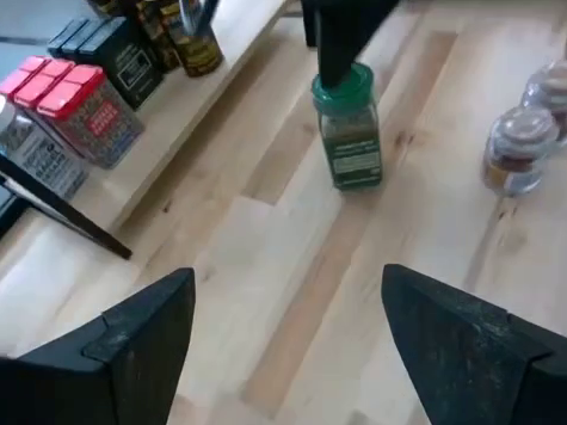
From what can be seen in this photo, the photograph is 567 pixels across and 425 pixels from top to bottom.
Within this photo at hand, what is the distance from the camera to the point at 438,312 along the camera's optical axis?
8.1 cm

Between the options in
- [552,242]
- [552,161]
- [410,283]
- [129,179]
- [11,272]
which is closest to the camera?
[410,283]

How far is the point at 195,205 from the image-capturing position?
395mm

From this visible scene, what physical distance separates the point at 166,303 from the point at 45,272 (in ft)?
1.315

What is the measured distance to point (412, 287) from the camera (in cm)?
9.1

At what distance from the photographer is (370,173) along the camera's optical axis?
33.1 centimetres

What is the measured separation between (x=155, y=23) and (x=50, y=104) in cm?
14.6

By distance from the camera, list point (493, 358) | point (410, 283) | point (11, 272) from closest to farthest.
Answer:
point (493, 358) → point (410, 283) → point (11, 272)

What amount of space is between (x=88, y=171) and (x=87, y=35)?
0.476ft

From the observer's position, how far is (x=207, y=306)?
1.080 feet

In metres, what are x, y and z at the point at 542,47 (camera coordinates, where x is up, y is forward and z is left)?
(0.157, 0.389, -0.245)

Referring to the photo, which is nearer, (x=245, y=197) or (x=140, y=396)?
(x=140, y=396)

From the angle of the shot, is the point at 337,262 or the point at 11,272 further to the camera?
the point at 11,272

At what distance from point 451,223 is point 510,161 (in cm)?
6.0

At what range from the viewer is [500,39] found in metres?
0.409

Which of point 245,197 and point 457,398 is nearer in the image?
point 457,398

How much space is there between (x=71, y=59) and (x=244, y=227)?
0.263 m

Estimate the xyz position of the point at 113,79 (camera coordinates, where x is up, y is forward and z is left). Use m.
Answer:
(0.143, 0.398, 0.181)

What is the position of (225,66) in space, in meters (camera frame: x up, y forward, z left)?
(0.167, 0.438, 0.068)

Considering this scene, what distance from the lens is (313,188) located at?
36.9 cm

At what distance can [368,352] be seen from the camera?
0.278 metres

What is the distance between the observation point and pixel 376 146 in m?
0.304

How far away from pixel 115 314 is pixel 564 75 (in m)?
0.336
